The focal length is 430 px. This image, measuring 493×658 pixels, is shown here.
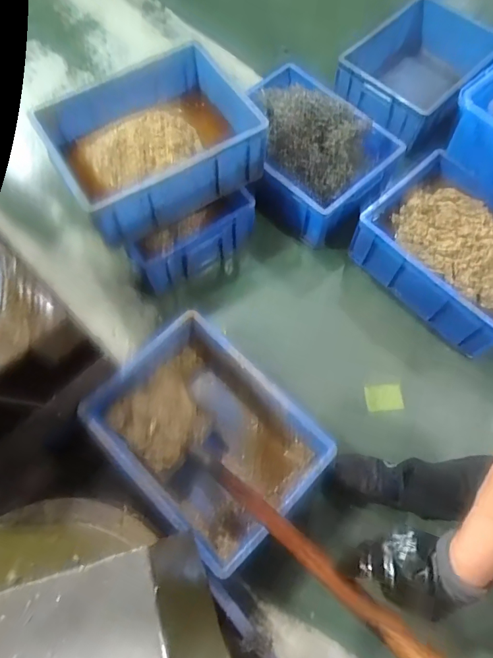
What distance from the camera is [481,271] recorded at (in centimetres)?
107.3

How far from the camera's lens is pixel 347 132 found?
1.154 m

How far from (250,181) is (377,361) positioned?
591mm

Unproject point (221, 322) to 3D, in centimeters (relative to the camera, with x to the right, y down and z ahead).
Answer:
(-6.9, -1.9, 120.8)

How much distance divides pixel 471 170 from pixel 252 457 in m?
0.941

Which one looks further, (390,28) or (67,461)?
(390,28)

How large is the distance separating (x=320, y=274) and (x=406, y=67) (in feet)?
2.805

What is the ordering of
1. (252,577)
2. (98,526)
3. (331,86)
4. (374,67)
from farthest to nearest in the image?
(374,67), (331,86), (252,577), (98,526)

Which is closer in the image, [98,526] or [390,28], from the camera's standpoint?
[98,526]

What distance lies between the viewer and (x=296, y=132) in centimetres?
113.6

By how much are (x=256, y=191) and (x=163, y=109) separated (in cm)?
31.6

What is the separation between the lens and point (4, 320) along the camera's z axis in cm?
81.1

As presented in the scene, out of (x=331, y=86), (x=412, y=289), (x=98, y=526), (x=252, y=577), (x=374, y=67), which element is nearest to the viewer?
(x=98, y=526)

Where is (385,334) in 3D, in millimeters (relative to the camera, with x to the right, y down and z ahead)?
(385, 15, 1196)

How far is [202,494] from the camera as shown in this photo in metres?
1.029

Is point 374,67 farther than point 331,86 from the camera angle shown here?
Yes

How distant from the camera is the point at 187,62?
3.573 ft

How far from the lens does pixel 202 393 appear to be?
42.35 inches

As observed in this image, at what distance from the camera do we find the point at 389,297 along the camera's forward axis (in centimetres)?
124.4

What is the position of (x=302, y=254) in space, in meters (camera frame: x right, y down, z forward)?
(0.160, -0.214, 1.249)

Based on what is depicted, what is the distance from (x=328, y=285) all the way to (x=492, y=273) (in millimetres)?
408

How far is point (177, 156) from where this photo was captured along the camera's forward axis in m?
1.056

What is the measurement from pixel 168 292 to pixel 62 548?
69.5 centimetres
